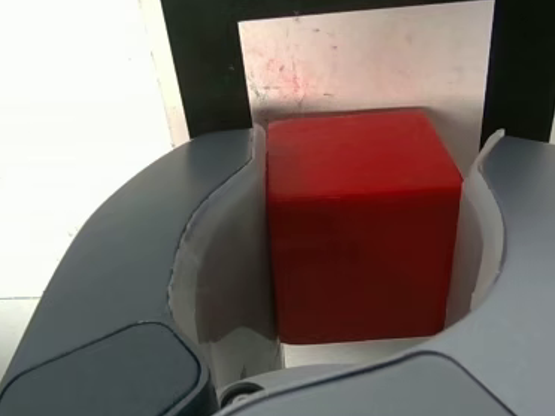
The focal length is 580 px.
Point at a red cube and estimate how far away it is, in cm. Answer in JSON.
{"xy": [363, 200], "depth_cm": 11.3}
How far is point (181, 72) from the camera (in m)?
0.152
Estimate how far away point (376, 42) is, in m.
0.143
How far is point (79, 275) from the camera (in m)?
0.085
